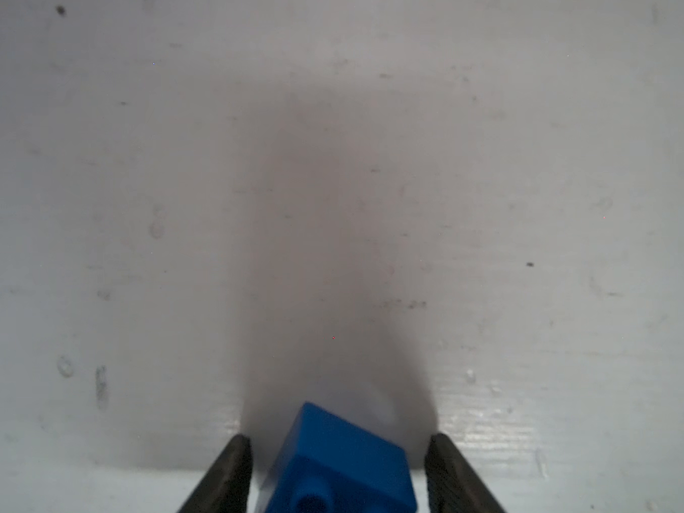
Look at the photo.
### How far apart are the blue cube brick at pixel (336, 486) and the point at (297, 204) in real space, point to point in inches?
2.4

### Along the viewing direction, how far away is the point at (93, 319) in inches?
3.5

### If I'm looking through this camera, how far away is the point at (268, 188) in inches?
3.2

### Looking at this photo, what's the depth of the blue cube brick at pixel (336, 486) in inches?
3.0

